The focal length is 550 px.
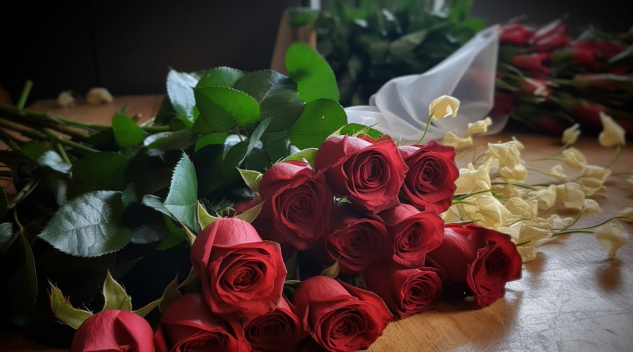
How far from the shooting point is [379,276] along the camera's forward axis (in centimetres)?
45

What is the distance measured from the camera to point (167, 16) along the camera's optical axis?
1916 mm

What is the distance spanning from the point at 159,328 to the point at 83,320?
0.19 feet

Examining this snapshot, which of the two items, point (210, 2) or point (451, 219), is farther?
point (210, 2)

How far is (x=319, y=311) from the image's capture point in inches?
15.6

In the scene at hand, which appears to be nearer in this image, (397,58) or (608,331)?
(608,331)

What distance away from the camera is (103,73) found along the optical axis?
1884mm

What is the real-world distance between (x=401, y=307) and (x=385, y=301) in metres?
0.01

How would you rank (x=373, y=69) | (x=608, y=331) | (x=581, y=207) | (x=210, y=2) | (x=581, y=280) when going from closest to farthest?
1. (x=608, y=331)
2. (x=581, y=280)
3. (x=581, y=207)
4. (x=373, y=69)
5. (x=210, y=2)

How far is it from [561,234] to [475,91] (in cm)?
50

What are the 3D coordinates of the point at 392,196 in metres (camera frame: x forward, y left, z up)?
(0.41, -0.06, -0.02)

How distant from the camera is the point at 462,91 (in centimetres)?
108

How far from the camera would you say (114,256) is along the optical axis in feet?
1.46

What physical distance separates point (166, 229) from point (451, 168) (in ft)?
0.77

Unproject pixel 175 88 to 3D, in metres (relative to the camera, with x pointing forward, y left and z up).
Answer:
(0.67, 0.17, 0.11)

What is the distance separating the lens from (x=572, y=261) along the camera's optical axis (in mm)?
583

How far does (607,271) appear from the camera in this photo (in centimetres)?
56

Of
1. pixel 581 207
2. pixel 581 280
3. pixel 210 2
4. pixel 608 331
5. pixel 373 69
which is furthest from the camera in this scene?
pixel 210 2

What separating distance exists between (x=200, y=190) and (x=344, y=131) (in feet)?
0.47

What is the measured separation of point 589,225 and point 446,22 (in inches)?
30.6

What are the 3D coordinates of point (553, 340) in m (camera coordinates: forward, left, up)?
(0.44, -0.19, -0.13)

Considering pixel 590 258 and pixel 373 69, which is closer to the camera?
pixel 590 258

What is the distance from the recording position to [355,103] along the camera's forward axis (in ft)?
3.82
